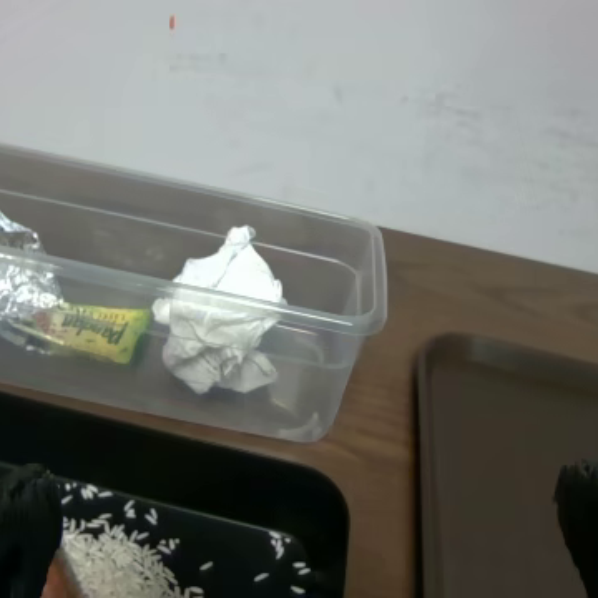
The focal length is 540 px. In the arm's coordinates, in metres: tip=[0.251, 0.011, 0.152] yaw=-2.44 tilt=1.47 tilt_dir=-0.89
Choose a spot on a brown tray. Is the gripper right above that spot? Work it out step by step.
Brown tray: at (525, 409)
Spot straight below the gripper: below the picture
Offset right in the picture: about 0.193 m
Offset up in the picture: about 0.224 m
Picture right, in the arm's axes = (cos(yaw), sin(yaw)) = (cos(-2.44), sin(-2.44)) = (-0.764, -0.645)
Picture up, in the arm's axes = (-sin(yaw), cos(yaw)) = (0.645, -0.764)
Move = offset right * picture right + offset up * picture up = 0.193 * (-0.764, -0.645) + 0.224 * (0.645, -0.764) = (-0.003, -0.296) m
New position = tip + move = (0.251, 0.011) + (-0.003, -0.296) = (0.248, -0.285) m
Length of the move = sqrt((-0.003)^2 + (-0.296)^2) = 0.296 m
Lined up (within 0.02 m)? 0.296 >= 0.02, so no
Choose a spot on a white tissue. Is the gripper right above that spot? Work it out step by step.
White tissue: at (211, 357)
Spot straight below the gripper: below the picture
Offset right in the picture: about -0.029 m
Offset up in the picture: about 0.164 m
Picture right, in the arm's axes = (cos(yaw), sin(yaw)) = (cos(-2.44), sin(-2.44)) = (-0.764, -0.645)
Picture up, in the arm's axes = (-sin(yaw), cos(yaw)) = (0.645, -0.764)
Move = offset right * picture right + offset up * picture up = -0.029 * (-0.764, -0.645) + 0.164 * (0.645, -0.764) = (0.128, -0.107) m
New position = tip + move = (0.251, 0.011) + (0.128, -0.107) = (0.379, -0.096) m
Length of the move = sqrt(0.128^2 + (-0.107)^2) = 0.167 m
Lined up (within 0.02 m)? 0.167 >= 0.02, so no
